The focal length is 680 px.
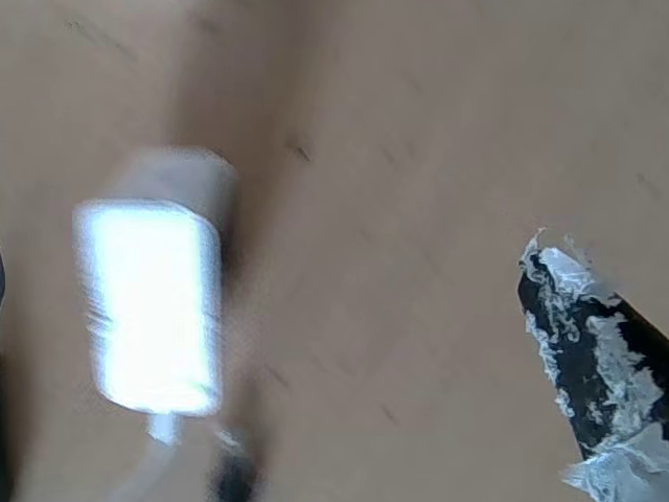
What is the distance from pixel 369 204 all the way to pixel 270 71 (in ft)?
0.161

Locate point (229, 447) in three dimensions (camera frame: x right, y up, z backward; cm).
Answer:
(-3.4, -6.4, -21.7)

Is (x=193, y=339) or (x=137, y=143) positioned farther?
(x=137, y=143)

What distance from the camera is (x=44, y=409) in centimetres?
21.3

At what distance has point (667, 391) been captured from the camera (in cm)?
9.4

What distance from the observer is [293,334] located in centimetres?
21.4

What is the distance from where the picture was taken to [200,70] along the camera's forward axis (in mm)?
203

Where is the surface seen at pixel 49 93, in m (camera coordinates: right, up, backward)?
(-0.088, 0.049, -0.201)

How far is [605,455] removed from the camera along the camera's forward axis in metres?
0.100

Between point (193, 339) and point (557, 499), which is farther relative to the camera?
point (557, 499)

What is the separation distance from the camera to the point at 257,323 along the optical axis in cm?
21.3

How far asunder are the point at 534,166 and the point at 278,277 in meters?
0.080

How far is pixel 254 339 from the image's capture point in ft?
0.701

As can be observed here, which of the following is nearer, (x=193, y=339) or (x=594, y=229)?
(x=193, y=339)

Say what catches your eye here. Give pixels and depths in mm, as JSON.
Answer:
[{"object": "adapter", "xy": [155, 305], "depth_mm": 155}]

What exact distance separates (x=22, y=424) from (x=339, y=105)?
0.147 m

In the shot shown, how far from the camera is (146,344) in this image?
159mm
